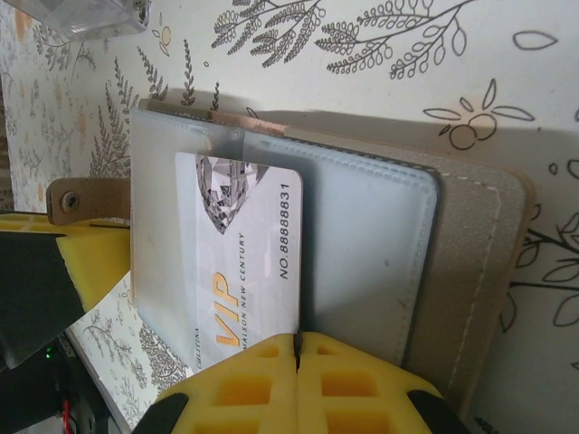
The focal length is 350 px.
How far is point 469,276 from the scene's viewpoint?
0.212 ft

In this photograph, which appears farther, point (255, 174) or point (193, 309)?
point (193, 309)

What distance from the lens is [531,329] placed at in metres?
0.064

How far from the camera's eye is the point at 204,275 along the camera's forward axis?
0.116 metres

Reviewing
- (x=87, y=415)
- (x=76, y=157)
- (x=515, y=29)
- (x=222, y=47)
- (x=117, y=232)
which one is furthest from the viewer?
(x=87, y=415)

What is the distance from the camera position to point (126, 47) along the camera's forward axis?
0.566ft

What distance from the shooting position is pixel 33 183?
1.225ft

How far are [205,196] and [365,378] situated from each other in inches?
2.63

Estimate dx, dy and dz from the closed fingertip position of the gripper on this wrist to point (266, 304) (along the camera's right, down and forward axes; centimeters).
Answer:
(-0.8, -1.2, 0.3)

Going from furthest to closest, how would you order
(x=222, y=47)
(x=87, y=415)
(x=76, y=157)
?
1. (x=87, y=415)
2. (x=76, y=157)
3. (x=222, y=47)

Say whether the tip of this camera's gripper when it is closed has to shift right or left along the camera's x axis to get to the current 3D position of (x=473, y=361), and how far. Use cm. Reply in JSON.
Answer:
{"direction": "right", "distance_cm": 3.4}

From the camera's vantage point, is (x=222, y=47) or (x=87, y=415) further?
(x=87, y=415)

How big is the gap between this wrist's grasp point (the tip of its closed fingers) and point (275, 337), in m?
0.010

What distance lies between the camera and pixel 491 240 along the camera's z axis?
0.062 metres

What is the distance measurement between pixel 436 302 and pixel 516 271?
1.5 cm

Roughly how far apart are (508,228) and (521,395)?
34 millimetres

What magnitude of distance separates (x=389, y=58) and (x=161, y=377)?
0.616 feet

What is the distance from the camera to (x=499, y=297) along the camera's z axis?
0.207 ft

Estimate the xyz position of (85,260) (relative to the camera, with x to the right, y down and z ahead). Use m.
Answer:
(-0.088, 0.019, 0.150)

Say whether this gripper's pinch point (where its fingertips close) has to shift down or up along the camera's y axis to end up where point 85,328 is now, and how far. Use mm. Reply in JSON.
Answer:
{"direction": "down", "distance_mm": 56}

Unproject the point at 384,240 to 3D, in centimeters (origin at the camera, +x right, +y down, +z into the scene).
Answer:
(1.9, 0.5, 7.3)

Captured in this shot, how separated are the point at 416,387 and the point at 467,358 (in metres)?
0.013

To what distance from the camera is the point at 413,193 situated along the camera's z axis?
2.65 inches

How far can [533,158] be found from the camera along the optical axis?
0.201 feet

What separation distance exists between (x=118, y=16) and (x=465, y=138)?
0.517 ft

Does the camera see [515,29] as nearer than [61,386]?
Yes

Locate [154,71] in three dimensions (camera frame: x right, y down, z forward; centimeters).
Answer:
(-6.1, -6.4, 15.5)
